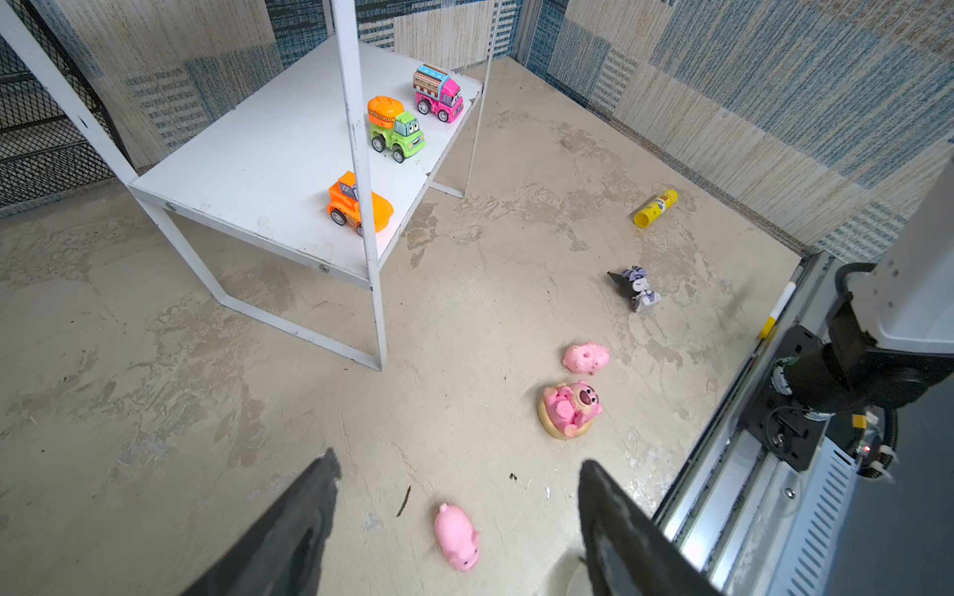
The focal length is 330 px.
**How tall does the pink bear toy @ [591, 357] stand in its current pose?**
Around 2.9 cm

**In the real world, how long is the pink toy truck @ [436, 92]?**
Around 5.2 cm

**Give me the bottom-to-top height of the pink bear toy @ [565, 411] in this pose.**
Around 3.8 cm

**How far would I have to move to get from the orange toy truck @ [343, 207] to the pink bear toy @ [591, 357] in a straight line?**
Around 30.1 cm

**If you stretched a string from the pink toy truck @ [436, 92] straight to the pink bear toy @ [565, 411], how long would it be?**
Around 32.2 cm

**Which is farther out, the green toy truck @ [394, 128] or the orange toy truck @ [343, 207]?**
The green toy truck

